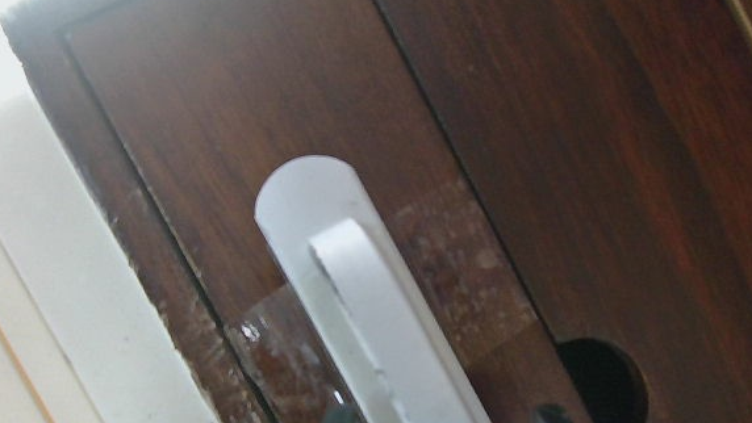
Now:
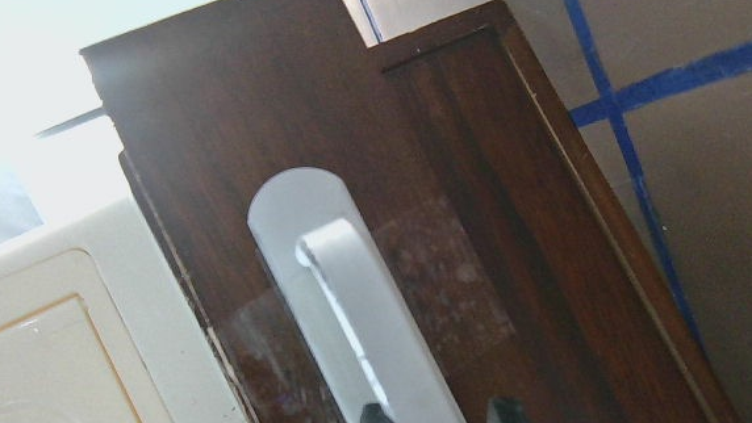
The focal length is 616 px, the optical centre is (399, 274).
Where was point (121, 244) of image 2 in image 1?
[19, 171]
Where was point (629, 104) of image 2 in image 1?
out of view
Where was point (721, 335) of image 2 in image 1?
out of view
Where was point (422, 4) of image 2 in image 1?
out of view
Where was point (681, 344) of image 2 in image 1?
out of view
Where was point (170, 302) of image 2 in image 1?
[102, 263]
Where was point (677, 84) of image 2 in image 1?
out of view
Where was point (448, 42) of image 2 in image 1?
out of view
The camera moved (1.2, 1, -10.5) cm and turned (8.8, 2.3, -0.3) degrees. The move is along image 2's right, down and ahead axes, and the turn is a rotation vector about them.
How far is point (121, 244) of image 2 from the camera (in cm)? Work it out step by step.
Same point in image 1: (19, 171)
Lens distortion: small
With the camera's turn undone = (19, 171) rotated by (-8.8, -2.3, 0.3) degrees = (-10, 263)
Shift in x = -10 − 121 = -131 px
Pixels from centre = -10 − 399 = -409 px
Depth = (focal length × move right − pixels from centre × move ahead) / shift = (616 × 1.2 − (-409) × (-10.5)) / (-131) = (739.2 − 4294.5) / (-131) = -3555.3 / (-131) = 27.1 cm
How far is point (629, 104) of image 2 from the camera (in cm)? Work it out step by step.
Same point in image 1: out of view, so can't triangulate
Depth ≈ 27.1 cm
